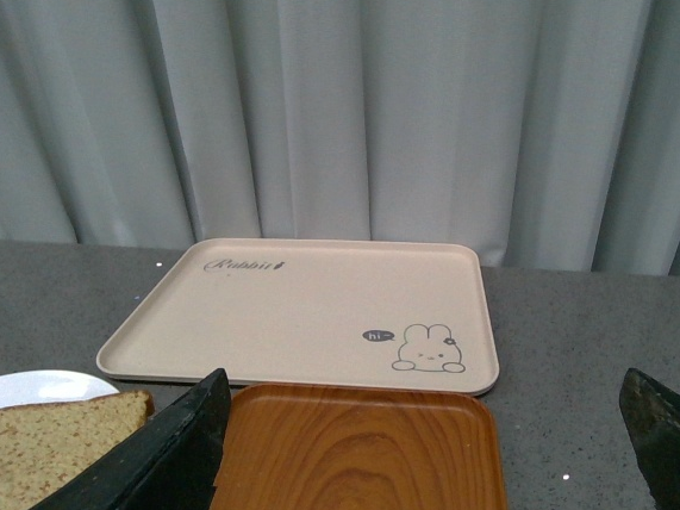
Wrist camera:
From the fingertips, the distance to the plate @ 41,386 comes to 43.3 centimeters.
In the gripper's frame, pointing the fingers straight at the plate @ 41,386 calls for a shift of 29.9 centimeters left and 21.7 centimeters down.
